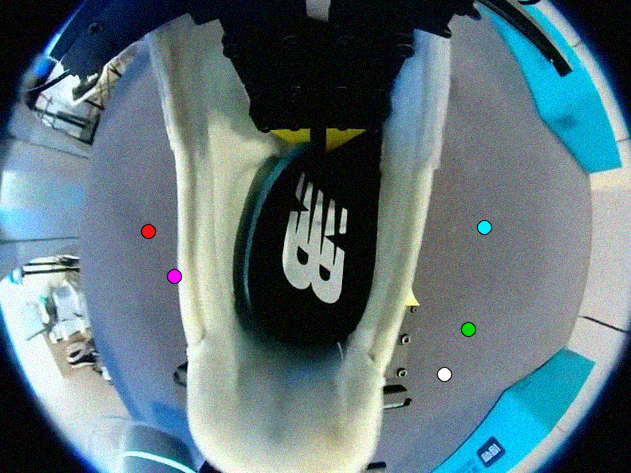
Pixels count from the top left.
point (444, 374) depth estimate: 5.5in.
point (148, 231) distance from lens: 5.5in.
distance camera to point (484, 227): 5.4in.
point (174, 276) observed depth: 5.5in.
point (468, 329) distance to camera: 5.4in.
